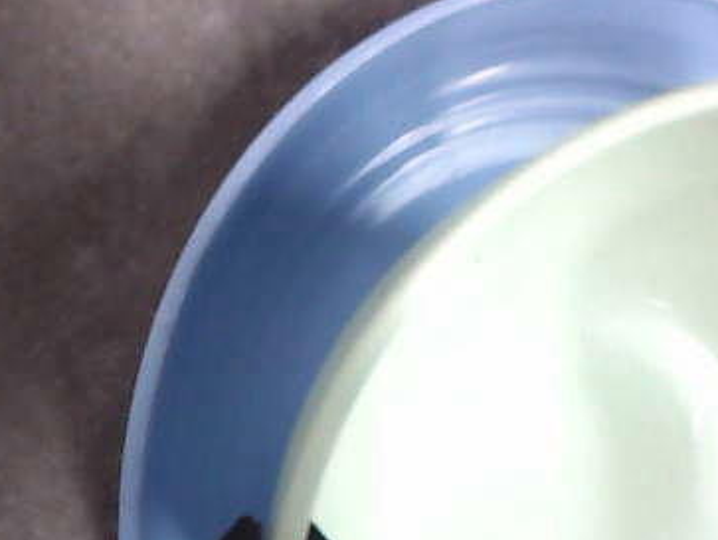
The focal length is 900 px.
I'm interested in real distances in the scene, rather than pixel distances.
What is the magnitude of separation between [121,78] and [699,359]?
0.387 feet

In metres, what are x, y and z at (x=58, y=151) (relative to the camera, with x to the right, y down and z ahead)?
(-0.055, -0.022, 0.161)

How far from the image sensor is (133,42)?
169 mm

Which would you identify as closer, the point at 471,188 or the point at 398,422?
the point at 398,422

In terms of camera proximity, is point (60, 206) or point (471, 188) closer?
point (60, 206)

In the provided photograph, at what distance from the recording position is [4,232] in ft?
0.512

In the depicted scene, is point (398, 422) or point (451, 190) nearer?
point (398, 422)

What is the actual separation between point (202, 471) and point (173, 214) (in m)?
0.049

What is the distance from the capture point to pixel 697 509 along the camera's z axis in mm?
171

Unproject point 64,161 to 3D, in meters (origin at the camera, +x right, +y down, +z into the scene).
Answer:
(-0.054, -0.020, 0.161)

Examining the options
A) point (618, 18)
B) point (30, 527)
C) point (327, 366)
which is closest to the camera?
point (327, 366)

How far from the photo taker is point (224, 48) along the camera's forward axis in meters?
0.175

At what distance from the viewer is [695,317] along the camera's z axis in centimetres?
16.7

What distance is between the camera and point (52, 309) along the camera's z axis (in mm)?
157

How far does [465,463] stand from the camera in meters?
0.163

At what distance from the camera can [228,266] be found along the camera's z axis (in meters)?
0.150

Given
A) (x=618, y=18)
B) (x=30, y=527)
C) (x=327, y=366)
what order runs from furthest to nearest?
(x=618, y=18) > (x=30, y=527) > (x=327, y=366)

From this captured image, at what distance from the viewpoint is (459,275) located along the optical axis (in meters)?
0.148

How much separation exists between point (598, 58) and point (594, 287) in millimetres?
49

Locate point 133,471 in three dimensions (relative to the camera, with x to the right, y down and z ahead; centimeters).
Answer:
(-3.5, 3.1, 13.5)

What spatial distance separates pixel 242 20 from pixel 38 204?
2.11 inches

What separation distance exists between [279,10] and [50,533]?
0.355 feet
